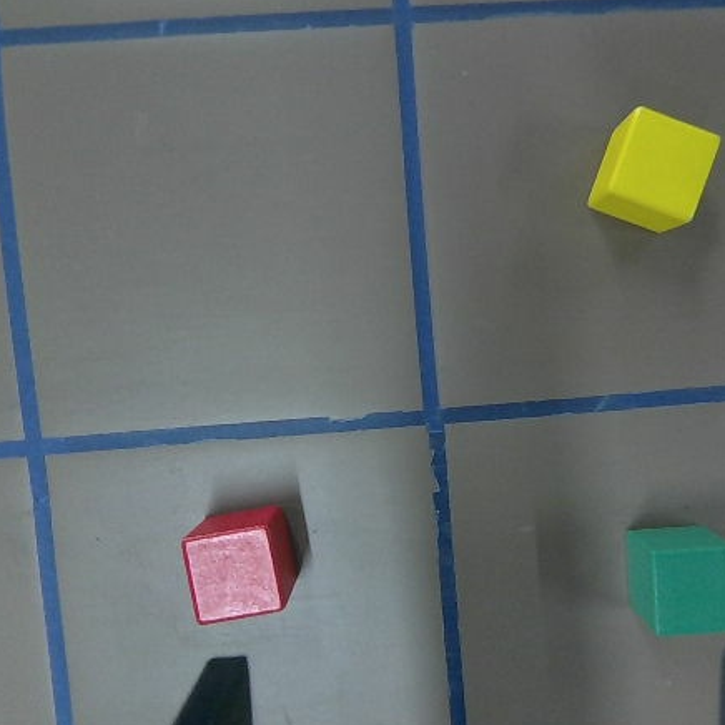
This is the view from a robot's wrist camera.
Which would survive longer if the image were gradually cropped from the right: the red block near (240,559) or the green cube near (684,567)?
the red block

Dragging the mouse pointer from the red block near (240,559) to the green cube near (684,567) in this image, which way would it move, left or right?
right

